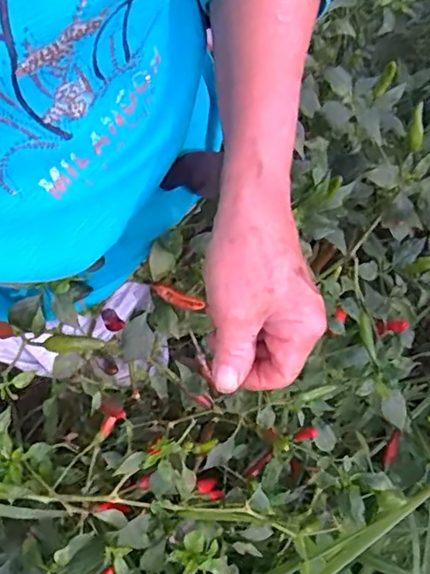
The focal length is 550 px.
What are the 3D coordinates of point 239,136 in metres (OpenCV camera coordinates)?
(0.012, -0.071, 0.268)

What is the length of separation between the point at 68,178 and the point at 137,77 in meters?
0.060

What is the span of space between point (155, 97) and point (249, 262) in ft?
0.345

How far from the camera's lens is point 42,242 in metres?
0.283

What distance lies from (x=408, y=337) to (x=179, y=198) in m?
0.237

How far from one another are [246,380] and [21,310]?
0.485ft

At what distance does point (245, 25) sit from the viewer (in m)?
0.270

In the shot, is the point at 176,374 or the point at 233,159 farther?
the point at 176,374

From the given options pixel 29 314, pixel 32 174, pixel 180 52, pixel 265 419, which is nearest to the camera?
pixel 32 174

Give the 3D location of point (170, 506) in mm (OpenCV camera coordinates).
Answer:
(-39, 194, 474)

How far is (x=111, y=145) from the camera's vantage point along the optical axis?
286 millimetres

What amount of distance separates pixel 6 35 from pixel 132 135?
4.02 inches

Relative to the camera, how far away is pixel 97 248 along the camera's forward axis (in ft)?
1.004

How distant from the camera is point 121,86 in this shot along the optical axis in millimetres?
276

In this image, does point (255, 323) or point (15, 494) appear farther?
point (15, 494)

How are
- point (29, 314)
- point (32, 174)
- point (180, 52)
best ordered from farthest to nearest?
point (29, 314) > point (180, 52) > point (32, 174)

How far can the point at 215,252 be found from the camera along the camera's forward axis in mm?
271

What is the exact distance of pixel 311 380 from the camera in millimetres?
460

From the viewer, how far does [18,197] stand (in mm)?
263

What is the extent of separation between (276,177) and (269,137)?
18 millimetres

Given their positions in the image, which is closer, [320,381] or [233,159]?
[233,159]

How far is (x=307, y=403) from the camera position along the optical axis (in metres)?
0.454

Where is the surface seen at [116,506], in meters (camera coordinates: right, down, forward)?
(-0.086, 0.191, 0.470)
